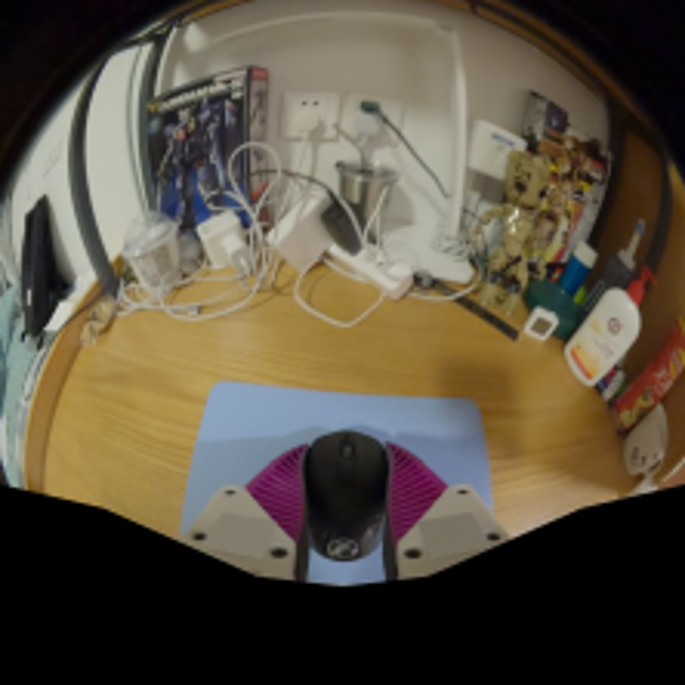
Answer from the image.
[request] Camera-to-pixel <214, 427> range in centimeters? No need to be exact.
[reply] approx. 22 centimetres
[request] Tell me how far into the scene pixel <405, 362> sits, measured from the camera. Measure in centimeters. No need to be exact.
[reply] approx. 28 centimetres
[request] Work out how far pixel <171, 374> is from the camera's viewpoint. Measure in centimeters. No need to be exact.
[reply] approx. 25 centimetres
